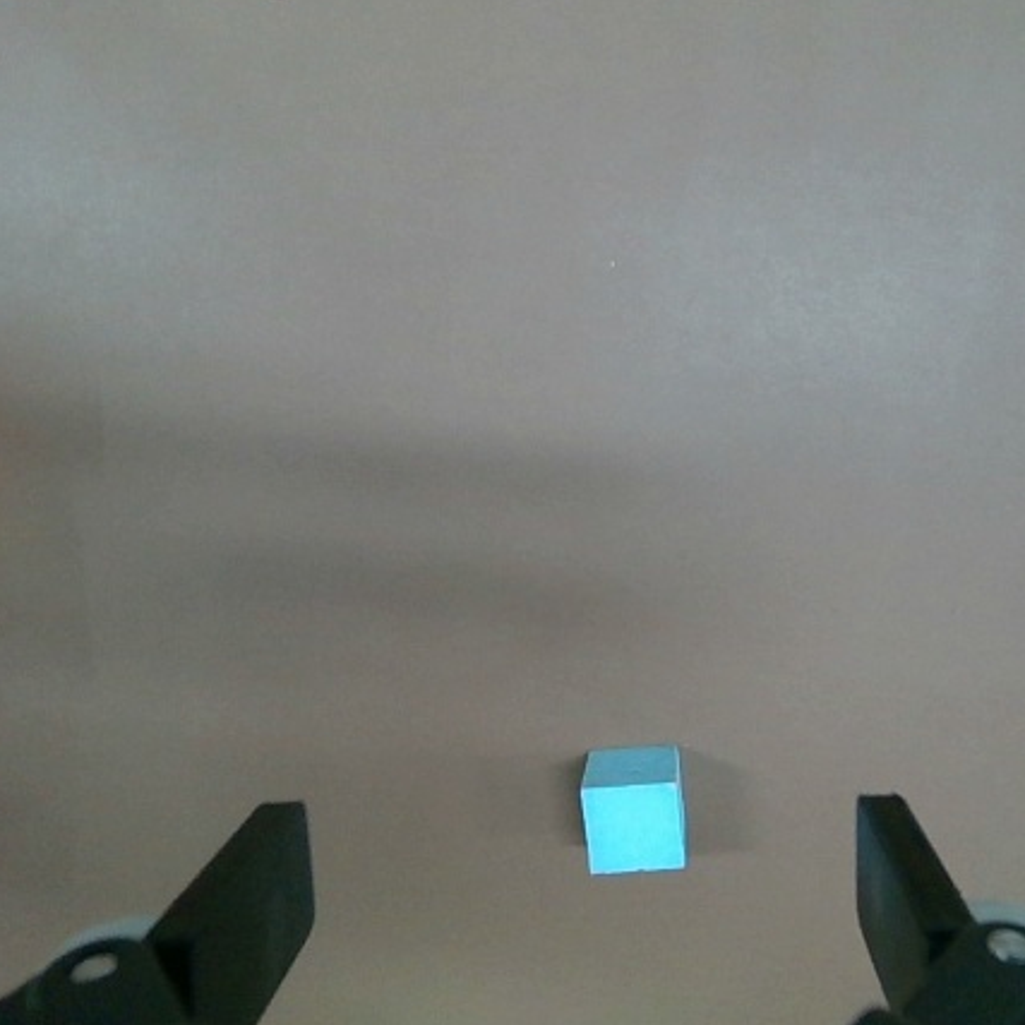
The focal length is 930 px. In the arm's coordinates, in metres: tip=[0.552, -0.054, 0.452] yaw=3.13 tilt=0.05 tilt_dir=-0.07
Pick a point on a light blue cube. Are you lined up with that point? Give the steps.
Light blue cube: pixel (632, 786)
Spot straight below the gripper: (659, 485)
Error right in the picture ≈ -0.018 m
Error up in the picture ≈ -0.184 m
Picture right, in the arm's axes = (cos(yaw), sin(yaw)) = (cos(3.13), sin(3.13)) = (-1.000, 0.012)
Picture up, in the arm's axes = (-sin(yaw), cos(yaw)) = (-0.012, -1.000)
Move = error right · picture right + error up · picture up = -0.018 · (-1.000, 0.012) + (-0.184) · (-0.012, -1.000) = (0.020, 0.184) m
Goal = tip + move = (0.552, -0.054) + (0.020, 0.184) = (0.572, 0.130) m
Length of the move = √(0.020² + 0.184²) = 0.185 m
Lined up (within 0.02 m)? 0.185 ≥ 0.02, so no
